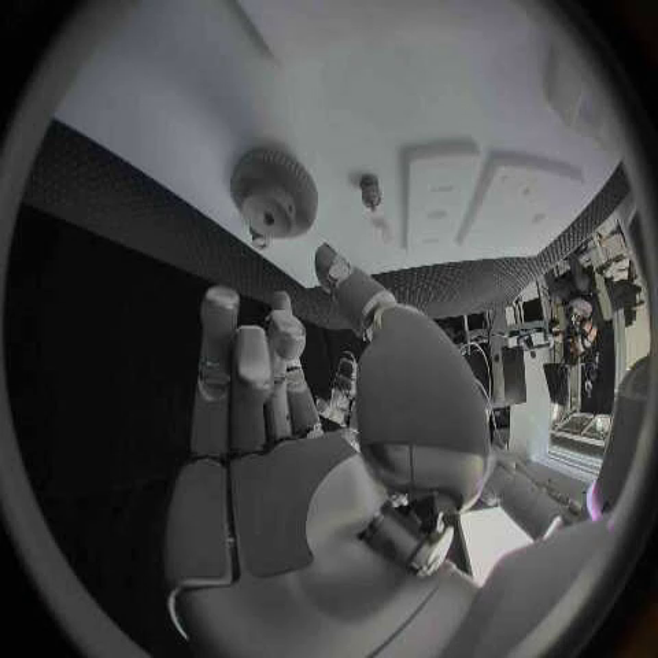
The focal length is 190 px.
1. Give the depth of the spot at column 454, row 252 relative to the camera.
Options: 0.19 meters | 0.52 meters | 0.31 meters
0.19 meters
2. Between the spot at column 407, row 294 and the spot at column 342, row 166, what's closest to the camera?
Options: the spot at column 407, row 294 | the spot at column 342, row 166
the spot at column 342, row 166
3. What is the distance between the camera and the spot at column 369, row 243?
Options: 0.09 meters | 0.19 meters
0.19 meters
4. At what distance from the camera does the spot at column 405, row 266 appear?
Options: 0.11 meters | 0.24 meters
0.24 meters
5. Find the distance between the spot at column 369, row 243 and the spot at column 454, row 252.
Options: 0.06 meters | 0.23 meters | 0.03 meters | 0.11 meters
0.11 meters
